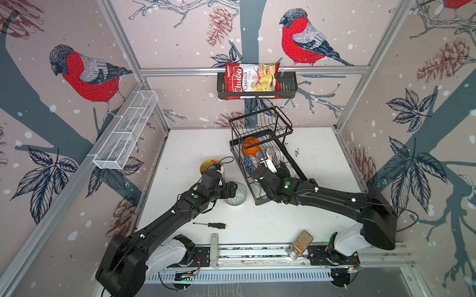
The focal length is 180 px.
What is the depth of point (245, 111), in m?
1.193
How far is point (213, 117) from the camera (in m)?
1.221
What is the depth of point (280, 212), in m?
0.874
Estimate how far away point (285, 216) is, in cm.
85.5
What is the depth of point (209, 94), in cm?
108.9
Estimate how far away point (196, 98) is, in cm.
110.0
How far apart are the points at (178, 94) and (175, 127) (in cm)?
27.1
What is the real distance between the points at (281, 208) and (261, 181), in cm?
35.2
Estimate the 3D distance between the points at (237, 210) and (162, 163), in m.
0.529
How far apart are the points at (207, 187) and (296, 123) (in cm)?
85.8
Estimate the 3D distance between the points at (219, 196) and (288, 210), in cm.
36.7
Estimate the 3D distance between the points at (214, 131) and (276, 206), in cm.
65.5
